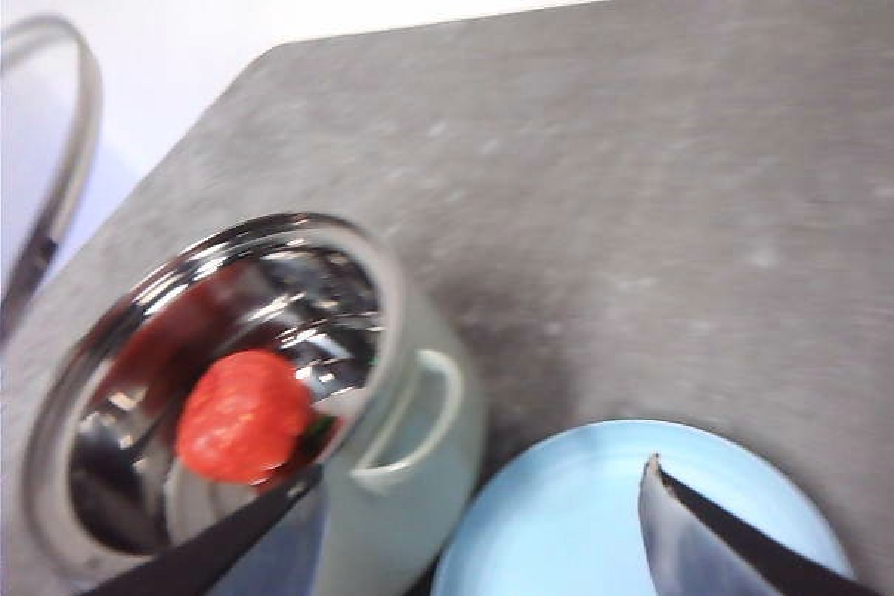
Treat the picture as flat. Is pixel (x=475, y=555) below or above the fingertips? below
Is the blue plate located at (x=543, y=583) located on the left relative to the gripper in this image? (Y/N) N
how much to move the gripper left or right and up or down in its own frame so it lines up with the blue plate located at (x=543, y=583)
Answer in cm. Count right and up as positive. 3.2, -17.5
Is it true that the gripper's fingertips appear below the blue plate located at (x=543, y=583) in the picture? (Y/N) N
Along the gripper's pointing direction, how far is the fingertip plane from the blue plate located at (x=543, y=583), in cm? 17.6
